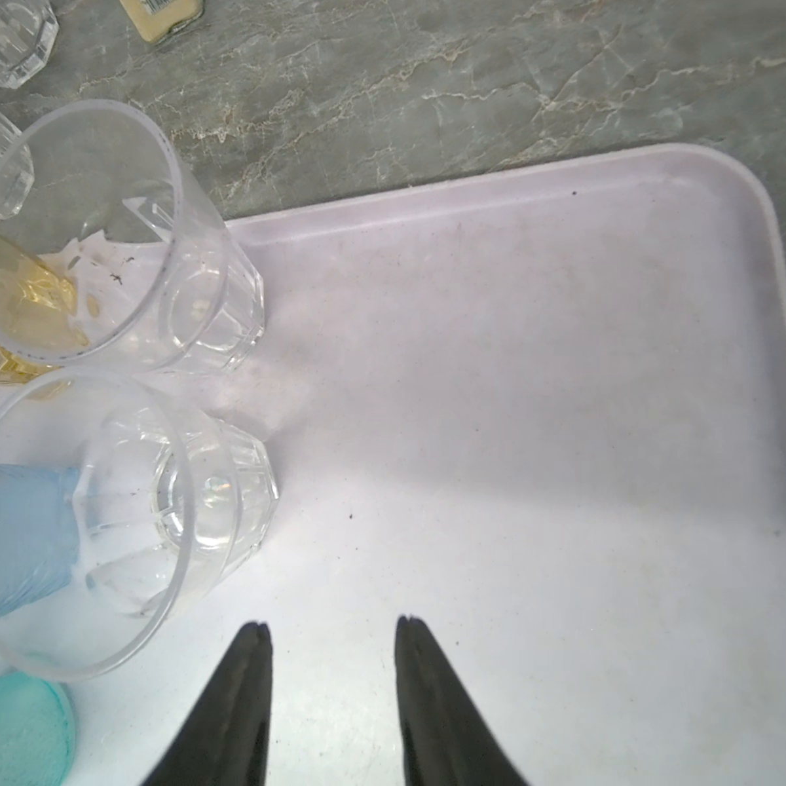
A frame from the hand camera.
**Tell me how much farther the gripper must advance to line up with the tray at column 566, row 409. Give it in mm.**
95 mm

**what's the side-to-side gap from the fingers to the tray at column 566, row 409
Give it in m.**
0.099 m to the right

